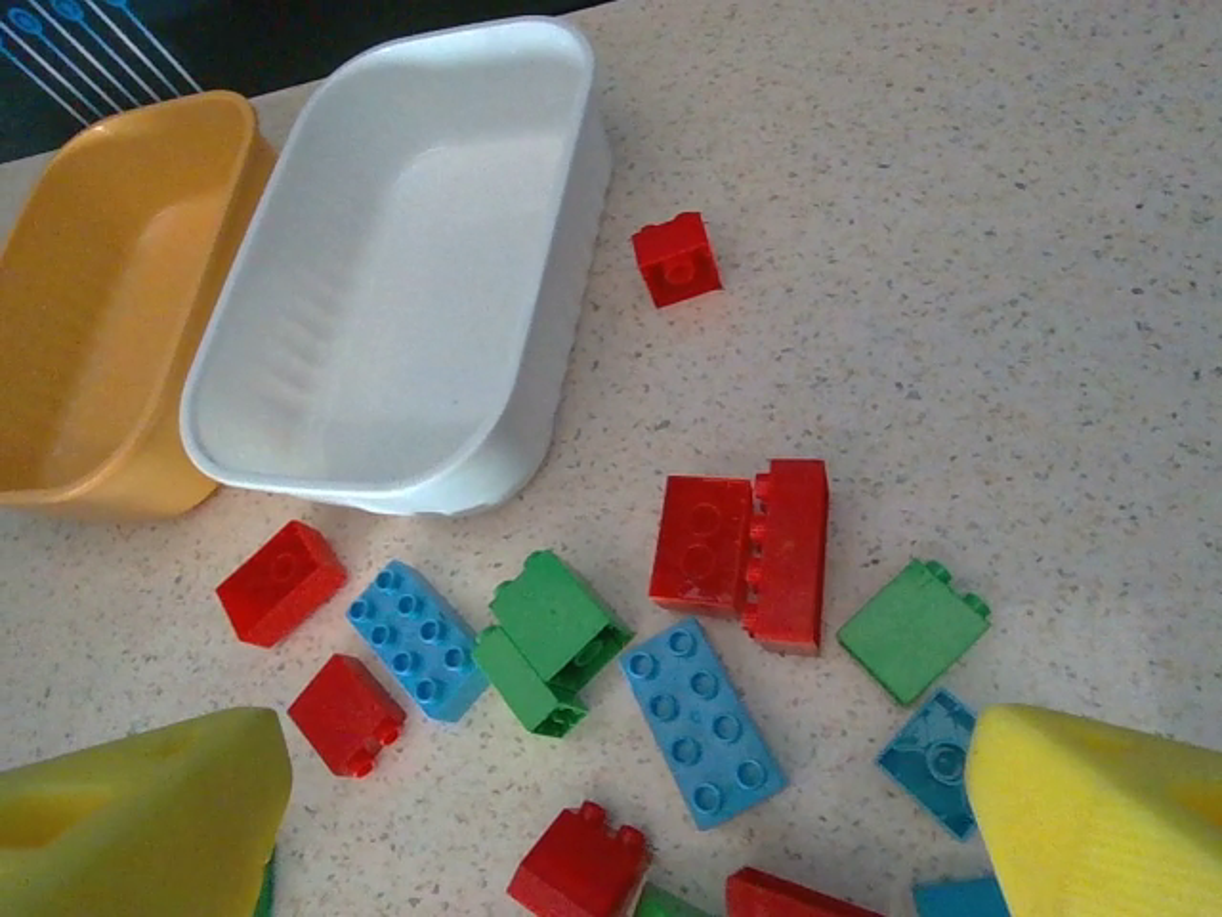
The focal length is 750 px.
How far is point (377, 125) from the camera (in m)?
0.405
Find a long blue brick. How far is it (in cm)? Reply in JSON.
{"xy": [703, 721], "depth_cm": 25.2}
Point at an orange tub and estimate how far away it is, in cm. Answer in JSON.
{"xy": [115, 287], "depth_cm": 46.6}
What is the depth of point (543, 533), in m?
0.319
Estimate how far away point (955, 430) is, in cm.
28.2
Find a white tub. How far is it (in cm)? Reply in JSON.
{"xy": [554, 362], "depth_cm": 31.6}
